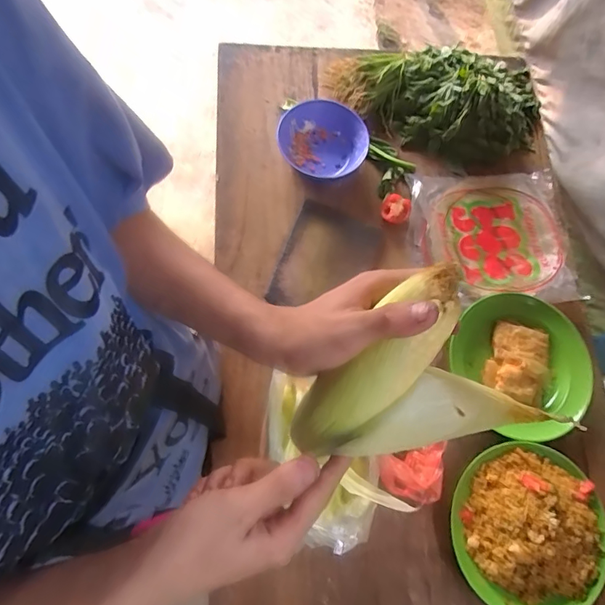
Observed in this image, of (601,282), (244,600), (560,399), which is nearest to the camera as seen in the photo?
(244,600)

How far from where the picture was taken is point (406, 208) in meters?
0.741

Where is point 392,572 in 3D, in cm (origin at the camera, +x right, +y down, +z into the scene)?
(12.0, 36.2, 61.8)

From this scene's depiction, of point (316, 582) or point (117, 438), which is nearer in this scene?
point (117, 438)

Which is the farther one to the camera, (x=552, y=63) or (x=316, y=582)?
(x=552, y=63)

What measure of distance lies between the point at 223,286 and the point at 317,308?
0.260 feet

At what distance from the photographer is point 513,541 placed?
1.956 ft

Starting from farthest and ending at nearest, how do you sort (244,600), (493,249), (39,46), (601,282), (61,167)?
(601,282) → (493,249) → (244,600) → (61,167) → (39,46)

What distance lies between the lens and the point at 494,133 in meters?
0.767

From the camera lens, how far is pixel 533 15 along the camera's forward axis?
1.079 m

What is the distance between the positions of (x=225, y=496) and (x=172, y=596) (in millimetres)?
59

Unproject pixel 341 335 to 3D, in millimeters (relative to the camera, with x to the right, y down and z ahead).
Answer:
(23, 20, 273)

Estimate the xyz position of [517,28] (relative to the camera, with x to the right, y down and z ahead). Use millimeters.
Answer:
(530, -677, 1112)

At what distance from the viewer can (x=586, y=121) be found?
964 millimetres

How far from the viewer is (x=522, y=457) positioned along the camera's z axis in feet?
2.108

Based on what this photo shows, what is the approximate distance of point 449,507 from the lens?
0.635 meters

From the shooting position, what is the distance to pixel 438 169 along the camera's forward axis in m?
0.788

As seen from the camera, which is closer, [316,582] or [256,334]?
[256,334]

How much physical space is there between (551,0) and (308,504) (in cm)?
120.9

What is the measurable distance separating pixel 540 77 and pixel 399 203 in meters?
0.655

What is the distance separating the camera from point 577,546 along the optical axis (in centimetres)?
61.1

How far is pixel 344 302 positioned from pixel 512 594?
54.8 centimetres

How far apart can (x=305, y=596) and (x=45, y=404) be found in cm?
47.2
